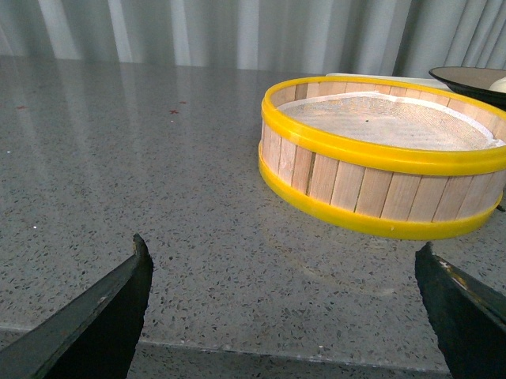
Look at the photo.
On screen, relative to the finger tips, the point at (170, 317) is lower.
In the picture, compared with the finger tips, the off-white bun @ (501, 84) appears higher.
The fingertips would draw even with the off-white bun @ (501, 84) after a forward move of 33 cm.
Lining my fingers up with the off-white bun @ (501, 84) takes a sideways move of 30 cm right.
